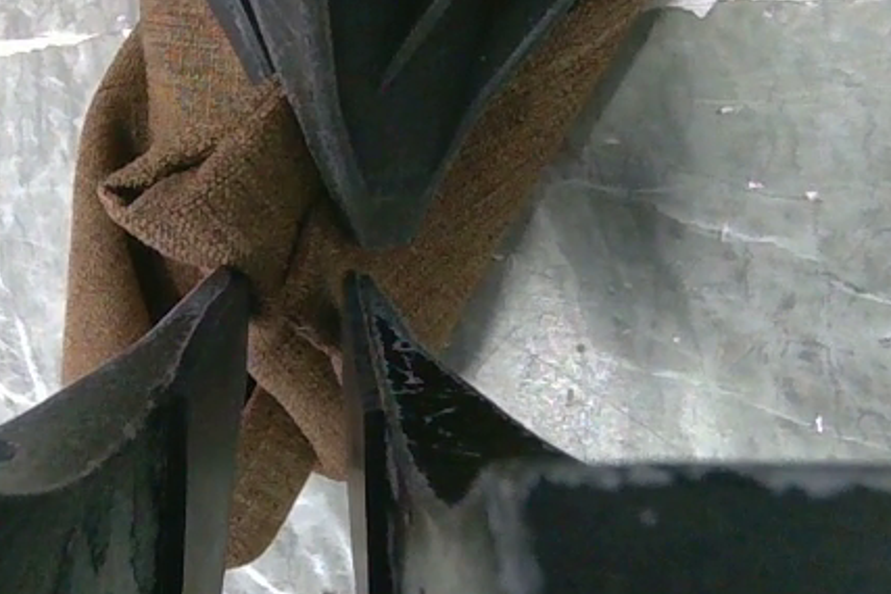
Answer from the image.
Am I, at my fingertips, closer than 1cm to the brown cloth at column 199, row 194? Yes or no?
No.

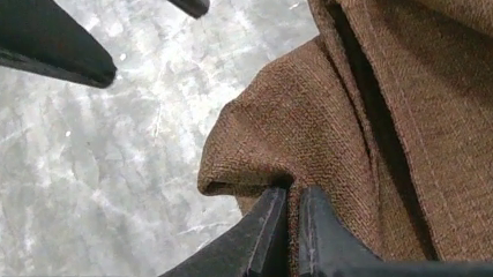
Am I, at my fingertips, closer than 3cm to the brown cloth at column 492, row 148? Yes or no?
No.

